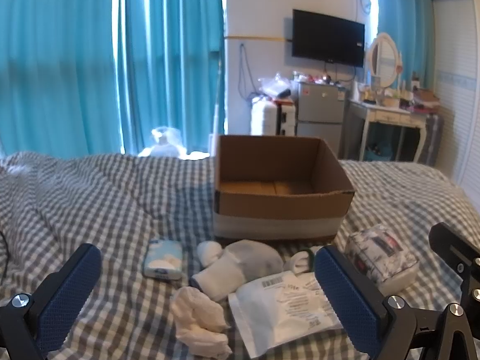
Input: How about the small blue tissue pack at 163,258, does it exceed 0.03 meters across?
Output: yes
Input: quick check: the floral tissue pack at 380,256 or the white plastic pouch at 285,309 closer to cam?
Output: the white plastic pouch
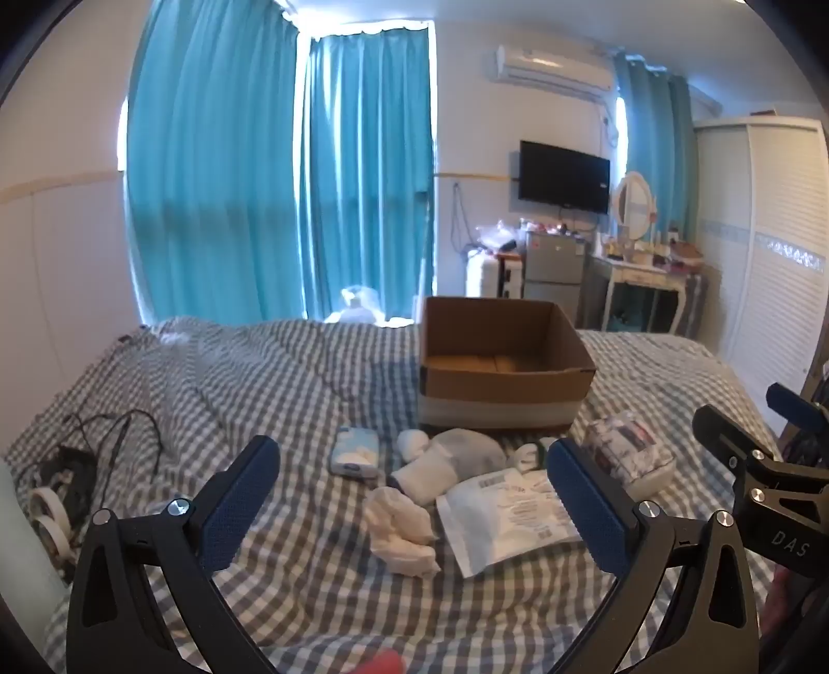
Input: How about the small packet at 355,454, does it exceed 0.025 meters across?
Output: yes
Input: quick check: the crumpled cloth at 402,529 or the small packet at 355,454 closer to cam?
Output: the crumpled cloth
